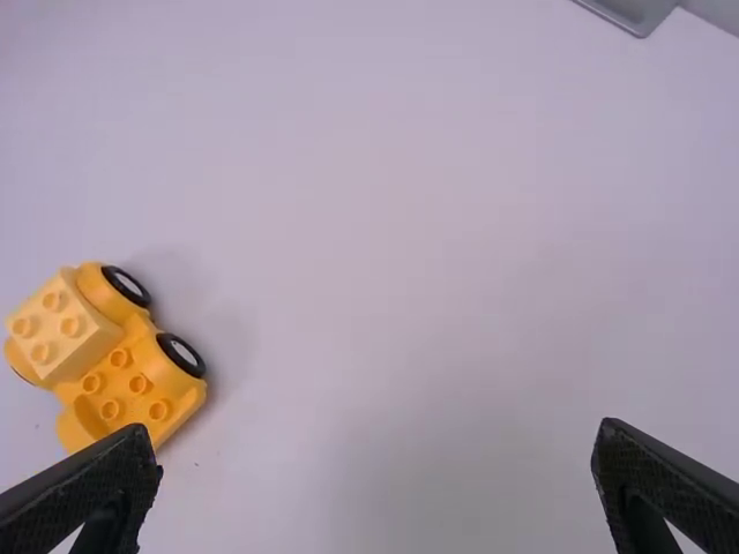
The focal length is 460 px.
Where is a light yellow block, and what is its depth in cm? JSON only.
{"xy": [62, 335], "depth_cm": 18.9}
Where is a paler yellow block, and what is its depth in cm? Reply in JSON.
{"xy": [86, 341], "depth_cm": 19.2}
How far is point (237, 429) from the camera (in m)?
0.211
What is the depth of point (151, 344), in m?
0.196
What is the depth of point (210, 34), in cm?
28.2
